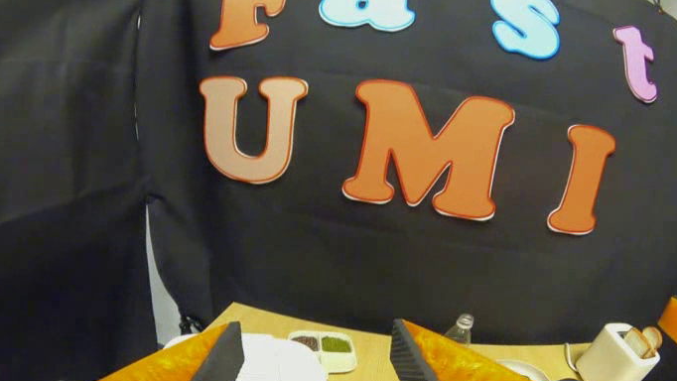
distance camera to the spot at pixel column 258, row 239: 84.4 cm
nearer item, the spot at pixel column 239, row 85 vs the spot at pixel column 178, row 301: the spot at pixel column 239, row 85
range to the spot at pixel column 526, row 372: 54.4 cm
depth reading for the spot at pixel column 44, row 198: 48.6 cm
